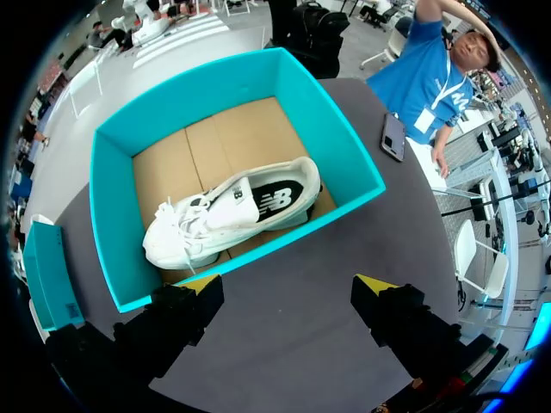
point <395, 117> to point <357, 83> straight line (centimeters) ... 16
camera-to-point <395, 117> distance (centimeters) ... 41
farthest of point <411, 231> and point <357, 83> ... point <357, 83>
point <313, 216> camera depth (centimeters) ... 32
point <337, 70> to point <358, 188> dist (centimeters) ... 115
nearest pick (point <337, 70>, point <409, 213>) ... point <409, 213>
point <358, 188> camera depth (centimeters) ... 25
